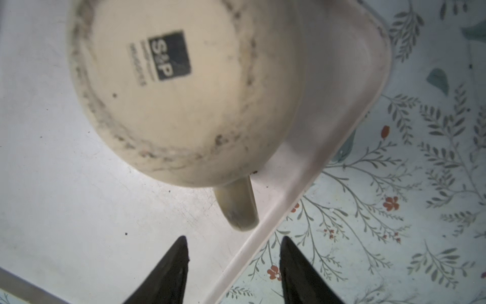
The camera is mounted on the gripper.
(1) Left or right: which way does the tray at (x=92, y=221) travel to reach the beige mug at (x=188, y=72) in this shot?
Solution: right
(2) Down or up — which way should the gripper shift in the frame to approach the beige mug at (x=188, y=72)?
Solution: up
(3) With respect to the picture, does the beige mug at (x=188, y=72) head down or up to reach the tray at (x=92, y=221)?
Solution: down
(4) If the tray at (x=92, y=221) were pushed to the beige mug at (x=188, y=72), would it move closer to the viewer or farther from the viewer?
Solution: closer
